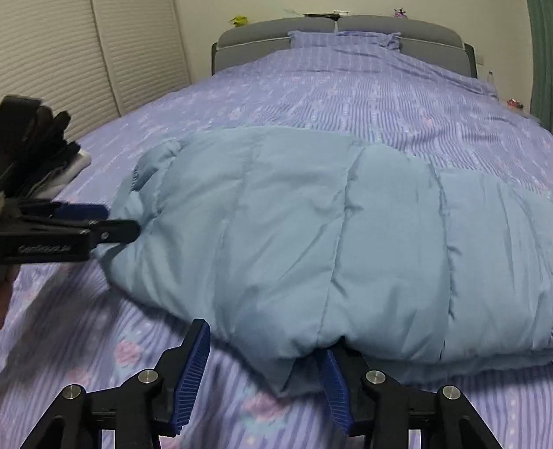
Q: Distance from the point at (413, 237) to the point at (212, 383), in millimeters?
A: Just about 121 mm.
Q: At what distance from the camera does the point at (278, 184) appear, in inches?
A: Approximately 5.8 in.
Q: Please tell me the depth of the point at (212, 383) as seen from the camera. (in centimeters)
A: About 11.8 cm.
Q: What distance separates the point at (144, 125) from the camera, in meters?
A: Estimated at 0.577 m.
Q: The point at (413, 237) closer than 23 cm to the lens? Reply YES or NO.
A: YES
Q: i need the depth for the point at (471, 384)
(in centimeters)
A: It's about 9.5 cm away.
